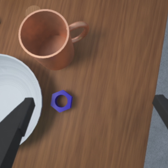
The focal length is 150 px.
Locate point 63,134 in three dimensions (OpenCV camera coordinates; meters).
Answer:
(-0.040, 0.103, 0.294)

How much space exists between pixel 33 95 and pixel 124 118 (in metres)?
0.188

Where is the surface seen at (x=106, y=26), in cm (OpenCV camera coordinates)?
(4.8, -12.4, 31.9)

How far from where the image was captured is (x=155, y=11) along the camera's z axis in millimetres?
321

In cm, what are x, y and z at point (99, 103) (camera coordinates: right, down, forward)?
(3.1, 4.0, 30.0)

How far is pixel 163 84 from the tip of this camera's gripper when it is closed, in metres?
1.030

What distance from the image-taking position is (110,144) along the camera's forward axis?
29.1 cm

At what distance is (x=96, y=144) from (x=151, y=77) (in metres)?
0.174

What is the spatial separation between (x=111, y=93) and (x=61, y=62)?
0.396ft

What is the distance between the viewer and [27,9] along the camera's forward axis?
0.296m

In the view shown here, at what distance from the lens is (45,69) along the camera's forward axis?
310 mm

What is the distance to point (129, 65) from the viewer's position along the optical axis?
308mm

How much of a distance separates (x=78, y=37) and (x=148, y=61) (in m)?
0.154

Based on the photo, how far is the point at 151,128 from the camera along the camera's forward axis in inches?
38.47

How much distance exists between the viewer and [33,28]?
0.839 feet

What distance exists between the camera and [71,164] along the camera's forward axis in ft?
0.944

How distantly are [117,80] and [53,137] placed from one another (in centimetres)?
17.5

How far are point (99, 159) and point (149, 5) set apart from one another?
33.9 centimetres

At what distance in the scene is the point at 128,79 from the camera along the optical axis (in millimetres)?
305
